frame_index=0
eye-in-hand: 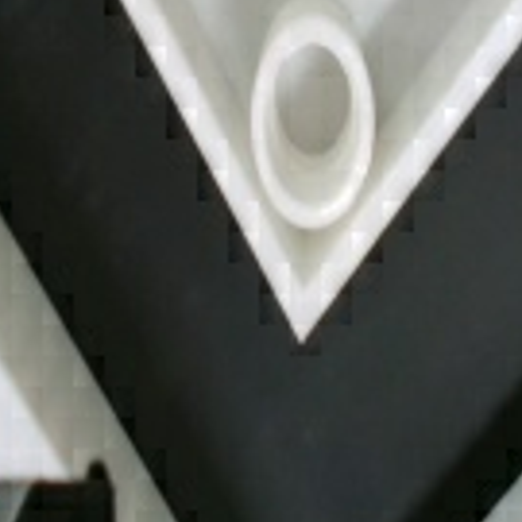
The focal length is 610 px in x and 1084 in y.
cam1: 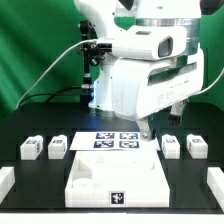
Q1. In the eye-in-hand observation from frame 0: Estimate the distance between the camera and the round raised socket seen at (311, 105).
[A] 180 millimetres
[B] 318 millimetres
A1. [A]

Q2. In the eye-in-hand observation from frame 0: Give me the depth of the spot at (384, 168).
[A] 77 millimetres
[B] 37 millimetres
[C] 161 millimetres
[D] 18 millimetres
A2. [C]

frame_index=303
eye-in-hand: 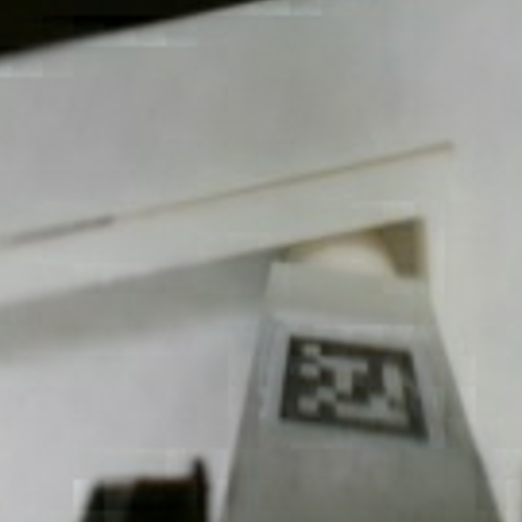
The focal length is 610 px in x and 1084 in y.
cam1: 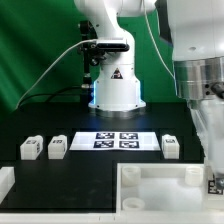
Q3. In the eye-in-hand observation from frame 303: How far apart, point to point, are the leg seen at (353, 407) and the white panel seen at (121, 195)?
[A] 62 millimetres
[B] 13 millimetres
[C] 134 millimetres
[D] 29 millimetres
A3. [A]

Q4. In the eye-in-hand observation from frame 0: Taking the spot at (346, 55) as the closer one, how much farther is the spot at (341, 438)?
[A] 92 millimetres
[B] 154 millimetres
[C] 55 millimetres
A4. [C]

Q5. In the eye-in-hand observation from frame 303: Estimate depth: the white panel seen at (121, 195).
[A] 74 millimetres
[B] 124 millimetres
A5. [B]

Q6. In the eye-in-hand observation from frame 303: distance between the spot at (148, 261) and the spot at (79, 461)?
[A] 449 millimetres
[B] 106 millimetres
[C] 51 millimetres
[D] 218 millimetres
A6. [C]

